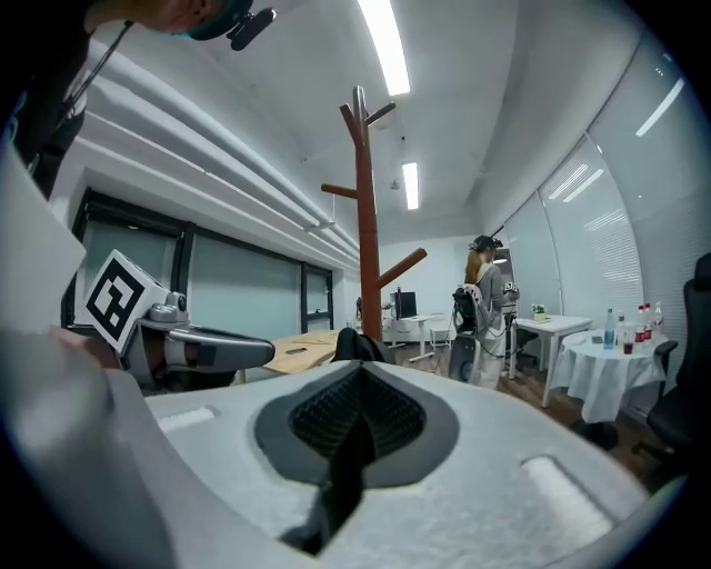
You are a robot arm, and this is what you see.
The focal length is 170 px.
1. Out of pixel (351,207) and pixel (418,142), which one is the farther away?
Pixel (351,207)
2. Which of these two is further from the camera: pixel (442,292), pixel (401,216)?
Pixel (401,216)
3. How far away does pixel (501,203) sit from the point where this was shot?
Approx. 2.50 meters
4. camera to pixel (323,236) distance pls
Approx. 2.26 meters
